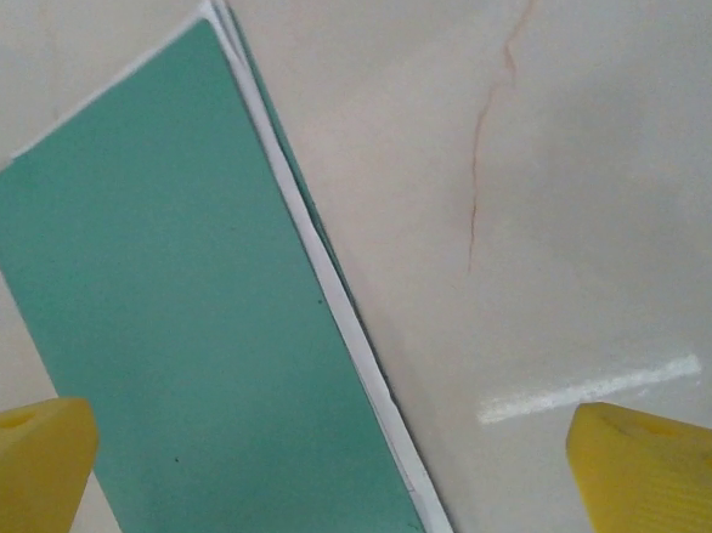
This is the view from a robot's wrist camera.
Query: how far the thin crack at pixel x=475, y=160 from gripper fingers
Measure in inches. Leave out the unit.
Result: 4.9
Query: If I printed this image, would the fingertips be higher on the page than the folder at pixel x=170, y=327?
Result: no
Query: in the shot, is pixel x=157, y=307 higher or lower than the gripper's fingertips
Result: higher
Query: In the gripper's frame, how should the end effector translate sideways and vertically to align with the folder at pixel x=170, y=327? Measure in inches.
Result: left 3.8; down 3.8
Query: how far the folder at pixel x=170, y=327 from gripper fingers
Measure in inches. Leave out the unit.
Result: 8.5
